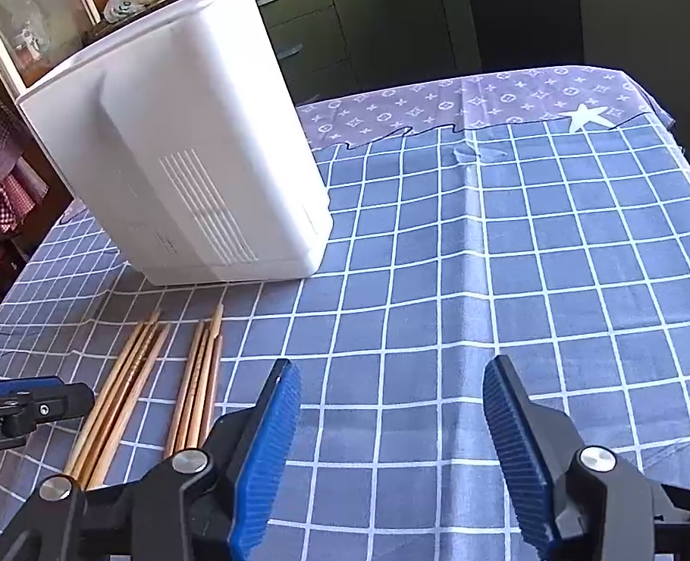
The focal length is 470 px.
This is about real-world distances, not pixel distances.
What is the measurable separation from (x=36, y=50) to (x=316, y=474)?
58.49 inches

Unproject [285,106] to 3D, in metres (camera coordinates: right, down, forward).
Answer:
(-0.031, -0.085, 0.220)

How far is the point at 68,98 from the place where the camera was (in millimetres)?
189

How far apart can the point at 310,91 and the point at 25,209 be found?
112.3 cm

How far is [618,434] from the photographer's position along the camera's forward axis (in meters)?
0.150

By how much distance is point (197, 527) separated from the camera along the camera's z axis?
0.065 meters

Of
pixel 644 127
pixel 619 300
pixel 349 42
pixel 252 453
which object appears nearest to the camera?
pixel 252 453

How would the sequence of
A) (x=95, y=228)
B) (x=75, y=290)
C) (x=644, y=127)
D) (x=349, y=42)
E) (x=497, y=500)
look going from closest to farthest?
1. (x=497, y=500)
2. (x=644, y=127)
3. (x=75, y=290)
4. (x=95, y=228)
5. (x=349, y=42)

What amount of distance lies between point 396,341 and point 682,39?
28.15 inches

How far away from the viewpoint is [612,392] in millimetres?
163

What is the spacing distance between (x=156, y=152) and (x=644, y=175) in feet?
0.896

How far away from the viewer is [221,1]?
0.161 meters

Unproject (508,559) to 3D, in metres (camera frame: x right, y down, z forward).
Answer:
(0.055, 0.099, 0.136)

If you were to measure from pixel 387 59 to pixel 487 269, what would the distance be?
1.668 meters

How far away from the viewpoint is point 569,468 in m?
0.075

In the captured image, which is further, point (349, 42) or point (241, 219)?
point (349, 42)

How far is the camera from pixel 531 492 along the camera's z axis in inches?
3.04

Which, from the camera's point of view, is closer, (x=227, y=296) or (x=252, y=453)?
(x=252, y=453)

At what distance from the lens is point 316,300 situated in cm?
25.2

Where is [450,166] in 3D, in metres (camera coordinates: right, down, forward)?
(0.068, -0.074, 0.293)

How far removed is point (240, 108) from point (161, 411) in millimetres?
158

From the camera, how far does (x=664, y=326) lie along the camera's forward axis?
0.171 meters

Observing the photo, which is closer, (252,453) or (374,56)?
(252,453)
